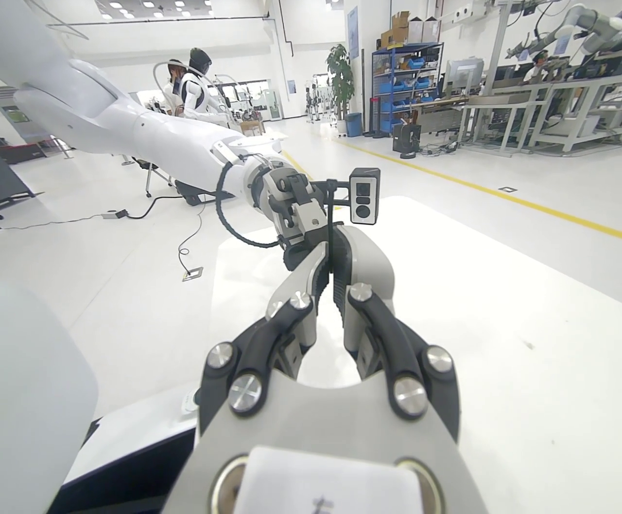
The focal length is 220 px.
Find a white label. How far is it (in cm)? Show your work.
Pixel: (282, 481)
Endpoints: (242, 480), (417, 480)
Apparent span = 417 - 242 = 175 px
Physical span ≈ 3.5 cm
Depth = focal length × physical span / apparent span = 220 × 3.5 / 175 = 4.4 cm
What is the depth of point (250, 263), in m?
0.488
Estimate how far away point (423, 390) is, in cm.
5.8
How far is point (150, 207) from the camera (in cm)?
272.6
